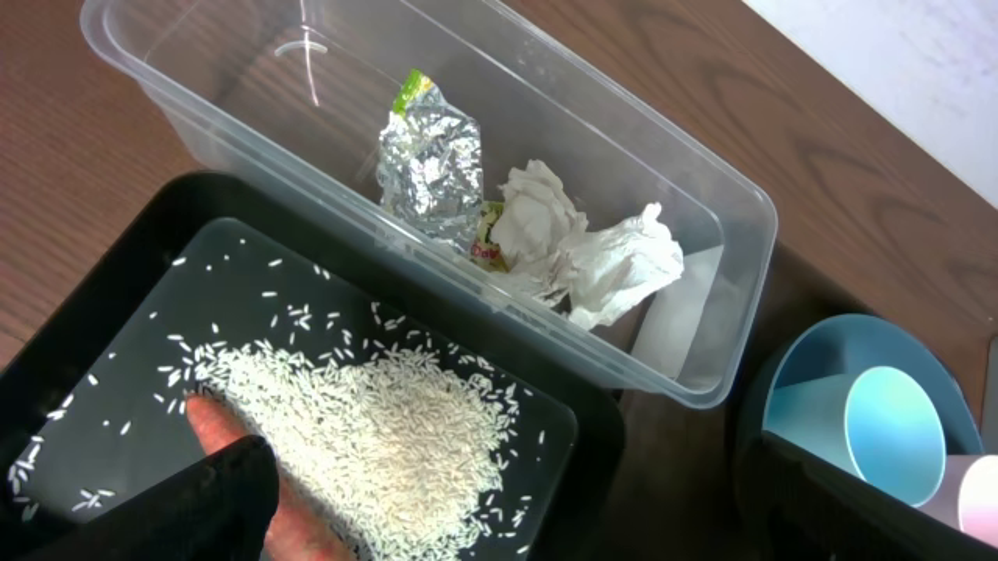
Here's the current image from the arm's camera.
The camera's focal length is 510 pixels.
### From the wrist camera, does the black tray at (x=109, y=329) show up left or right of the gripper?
My answer: left.

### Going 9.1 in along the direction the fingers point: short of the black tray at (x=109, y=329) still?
no

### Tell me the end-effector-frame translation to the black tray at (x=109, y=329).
Move the gripper 7.5 in to the left, 2.2 in down and 5.4 in forward.

